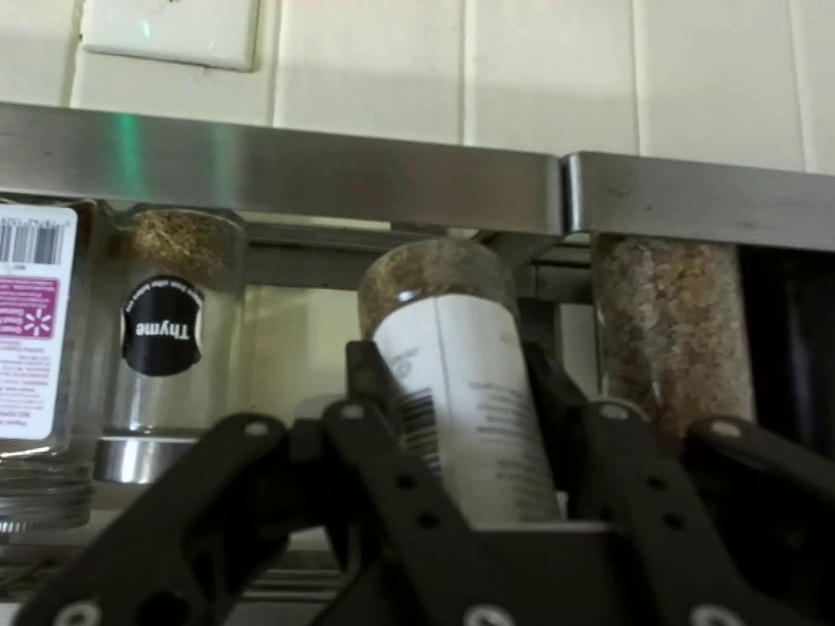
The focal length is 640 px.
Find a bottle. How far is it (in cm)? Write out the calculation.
Position in the image: (176, 255)
Opposite edges: (117, 343), (234, 350)
Span in the image = √((234 - 117)² + (350 - 343)²) = 117 px
Real span ≈ 3.6 cm
Distance = focal length × real span / span in the image = 640 × 3.6 / 117 = 19.7 cm
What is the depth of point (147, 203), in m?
0.170
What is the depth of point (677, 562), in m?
0.078
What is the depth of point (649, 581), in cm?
7.6
